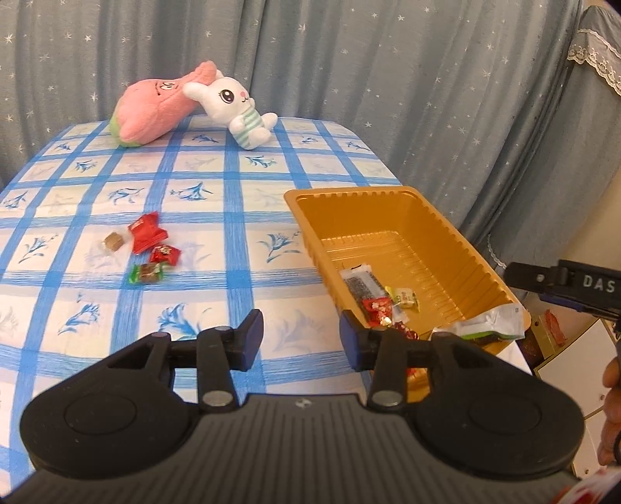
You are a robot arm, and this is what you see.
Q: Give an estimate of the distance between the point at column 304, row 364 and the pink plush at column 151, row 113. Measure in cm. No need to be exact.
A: ~48 cm
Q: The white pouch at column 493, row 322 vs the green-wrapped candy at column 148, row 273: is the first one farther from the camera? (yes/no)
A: No
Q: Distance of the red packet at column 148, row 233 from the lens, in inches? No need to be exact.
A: ~12 in
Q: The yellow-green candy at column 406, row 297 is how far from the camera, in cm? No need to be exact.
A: ~31 cm
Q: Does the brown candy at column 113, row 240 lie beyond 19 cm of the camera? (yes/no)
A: Yes
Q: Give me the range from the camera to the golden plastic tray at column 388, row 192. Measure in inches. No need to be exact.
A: ~15 in
